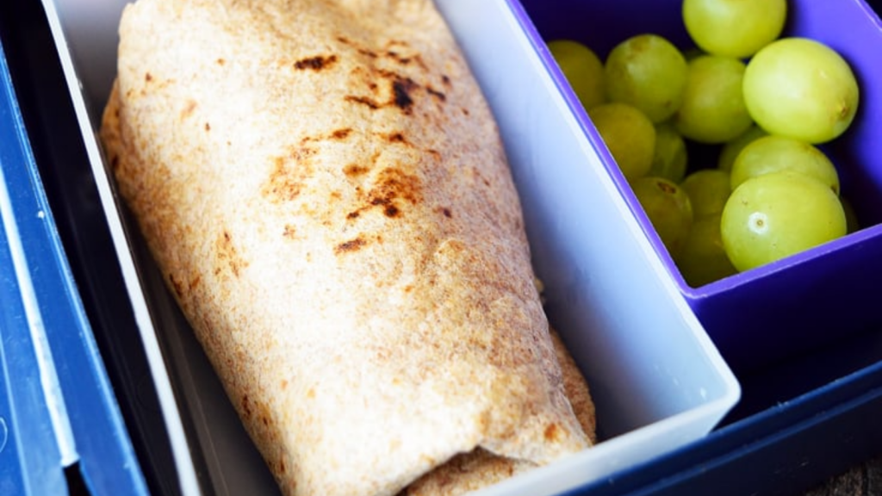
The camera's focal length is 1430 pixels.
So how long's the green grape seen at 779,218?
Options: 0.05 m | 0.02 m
0.02 m

